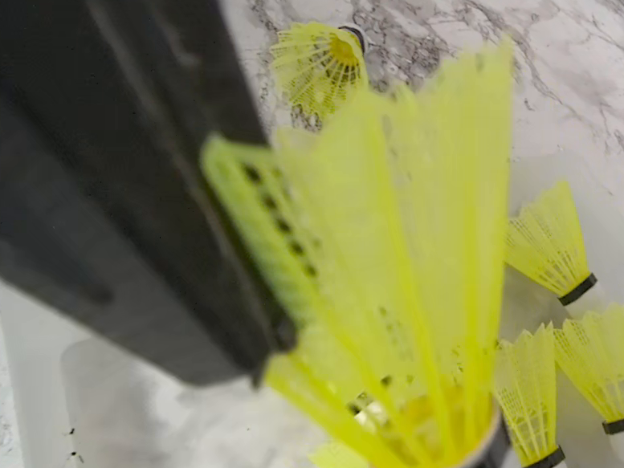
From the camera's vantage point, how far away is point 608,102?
41.9 cm

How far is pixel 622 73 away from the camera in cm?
44.4

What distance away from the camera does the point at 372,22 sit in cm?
45.2

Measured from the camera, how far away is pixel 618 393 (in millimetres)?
234

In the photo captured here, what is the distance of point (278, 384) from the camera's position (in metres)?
0.069

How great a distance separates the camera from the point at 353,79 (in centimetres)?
38.0

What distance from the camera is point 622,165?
0.377 metres

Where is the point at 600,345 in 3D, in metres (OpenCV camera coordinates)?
(0.140, 0.051, 0.238)

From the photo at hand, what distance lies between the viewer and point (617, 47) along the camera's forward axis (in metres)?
0.468

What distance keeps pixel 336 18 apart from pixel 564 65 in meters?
0.195

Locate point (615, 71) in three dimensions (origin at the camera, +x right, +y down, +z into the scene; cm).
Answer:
(27.1, -14.2, 44.5)

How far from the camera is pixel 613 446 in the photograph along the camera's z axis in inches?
9.43

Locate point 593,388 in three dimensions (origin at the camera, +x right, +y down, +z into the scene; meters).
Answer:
(0.138, 0.072, 0.240)
